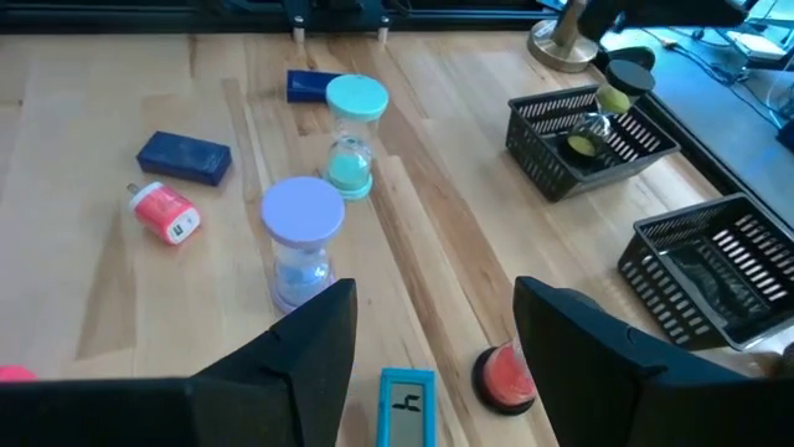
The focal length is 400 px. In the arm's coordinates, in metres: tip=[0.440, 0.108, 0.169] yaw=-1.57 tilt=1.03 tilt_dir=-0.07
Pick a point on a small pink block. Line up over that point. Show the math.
Small pink block: pixel (15, 371)
Going straight down, the gripper lands at: (388, 424)
Gap right in the image ≈ -0.207 m
Gap up in the image ≈ 0.015 m
Image right, in the arm's axes = (cos(yaw), sin(yaw)) = (cos(-1.57), sin(-1.57)) = (0.001, -1.000)
Image up, in the arm's axes = (-sin(yaw), cos(yaw)) = (1.000, 0.001)
Move = gap right · image right + gap up · image up = -0.207 · (0.001, -1.000) + 0.015 · (1.000, 0.001) = (0.015, 0.207) m
New position = tip + move = (0.440, 0.108) + (0.015, 0.207) = (0.455, 0.315) m
Distance to move = √(0.015² + 0.207²) = 0.208 m
Lined up to begin with (within 0.02 m)? 0.208 ≥ 0.02, so no
